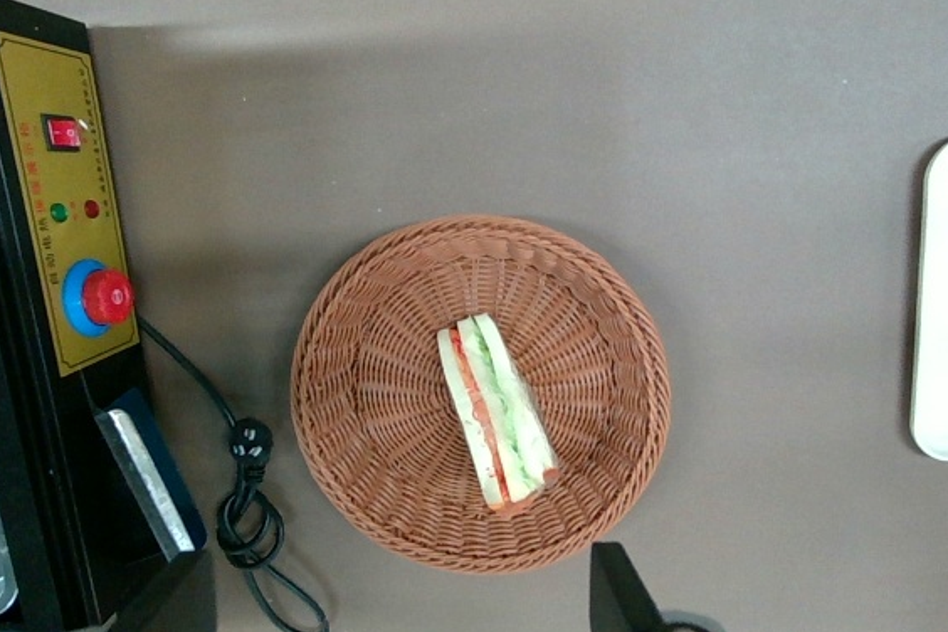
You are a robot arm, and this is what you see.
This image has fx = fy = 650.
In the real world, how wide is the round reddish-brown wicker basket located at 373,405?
approximately 29 cm
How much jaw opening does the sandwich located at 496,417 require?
approximately 5 cm
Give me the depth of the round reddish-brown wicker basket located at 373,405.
approximately 55 cm
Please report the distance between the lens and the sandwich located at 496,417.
approximately 46 cm
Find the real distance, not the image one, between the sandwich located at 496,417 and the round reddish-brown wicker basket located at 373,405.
approximately 14 cm
